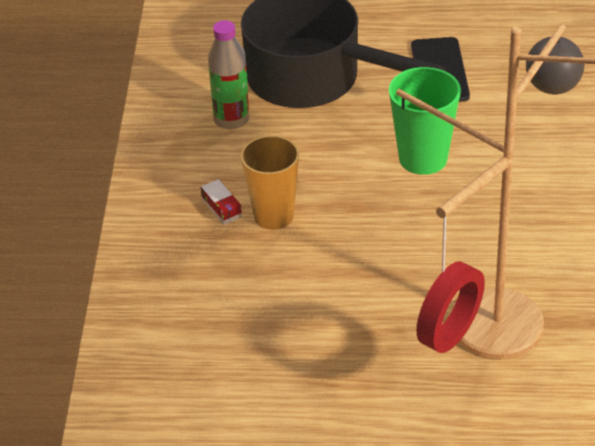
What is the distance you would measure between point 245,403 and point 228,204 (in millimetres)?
331

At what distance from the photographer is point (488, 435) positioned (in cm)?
200.8

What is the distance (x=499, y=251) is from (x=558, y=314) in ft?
0.527

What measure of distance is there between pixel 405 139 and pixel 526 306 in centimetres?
27.5

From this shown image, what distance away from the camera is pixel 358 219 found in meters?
2.285

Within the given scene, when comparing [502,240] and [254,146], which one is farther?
[254,146]

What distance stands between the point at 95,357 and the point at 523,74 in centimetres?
79.5

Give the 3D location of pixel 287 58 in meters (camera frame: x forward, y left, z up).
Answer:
(2.397, 0.014, 0.233)

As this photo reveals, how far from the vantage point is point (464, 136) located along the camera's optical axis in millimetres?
2402

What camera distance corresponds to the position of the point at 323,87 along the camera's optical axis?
2441mm

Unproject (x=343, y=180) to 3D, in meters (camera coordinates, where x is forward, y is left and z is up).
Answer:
(2.343, -0.063, 0.058)

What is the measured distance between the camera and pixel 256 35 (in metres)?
2.529

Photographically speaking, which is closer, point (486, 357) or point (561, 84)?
point (561, 84)

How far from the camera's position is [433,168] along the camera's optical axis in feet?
6.813

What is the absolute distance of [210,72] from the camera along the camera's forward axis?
2380 mm

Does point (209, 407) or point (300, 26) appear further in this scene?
point (300, 26)

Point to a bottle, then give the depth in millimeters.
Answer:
(228, 78), 2369 millimeters

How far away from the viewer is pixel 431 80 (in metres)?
2.066

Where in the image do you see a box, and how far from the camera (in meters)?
(221, 202), 2.284 meters
